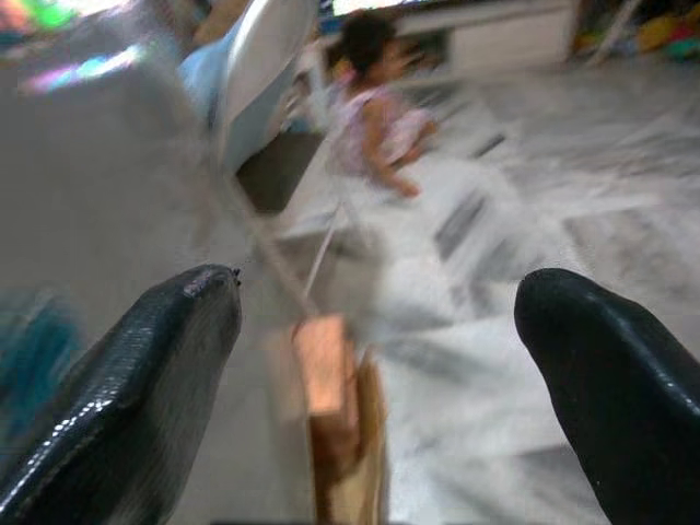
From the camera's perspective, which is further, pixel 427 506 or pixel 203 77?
pixel 427 506

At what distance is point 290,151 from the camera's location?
3.259ft

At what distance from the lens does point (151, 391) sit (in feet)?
0.200

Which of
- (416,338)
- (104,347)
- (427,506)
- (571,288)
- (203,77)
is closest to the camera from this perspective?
(104,347)

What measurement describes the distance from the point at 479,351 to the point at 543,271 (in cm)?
95.0

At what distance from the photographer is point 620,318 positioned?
73 mm

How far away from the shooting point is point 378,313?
1.126 metres

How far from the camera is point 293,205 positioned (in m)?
0.867

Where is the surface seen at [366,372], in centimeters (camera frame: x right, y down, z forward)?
(3.1, 23.6, 95.6)

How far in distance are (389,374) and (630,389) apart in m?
0.950

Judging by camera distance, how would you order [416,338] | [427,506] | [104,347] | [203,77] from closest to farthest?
1. [104,347]
2. [203,77]
3. [427,506]
4. [416,338]

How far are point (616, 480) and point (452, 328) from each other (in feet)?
3.311

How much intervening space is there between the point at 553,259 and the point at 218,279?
48.22 inches

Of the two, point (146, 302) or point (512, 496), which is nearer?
point (146, 302)

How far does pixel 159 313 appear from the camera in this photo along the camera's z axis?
70mm

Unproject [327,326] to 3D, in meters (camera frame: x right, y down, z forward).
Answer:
(-0.049, 0.124, 0.866)

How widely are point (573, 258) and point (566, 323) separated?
121.6 centimetres

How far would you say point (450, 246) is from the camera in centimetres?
127.8

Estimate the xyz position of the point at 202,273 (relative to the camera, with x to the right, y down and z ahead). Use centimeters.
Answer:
(-3.0, 0.2, 8.8)

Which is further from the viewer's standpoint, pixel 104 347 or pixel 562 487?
pixel 562 487

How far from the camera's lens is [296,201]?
881mm

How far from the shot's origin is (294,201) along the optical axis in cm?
87.3

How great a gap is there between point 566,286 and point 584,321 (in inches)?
0.42
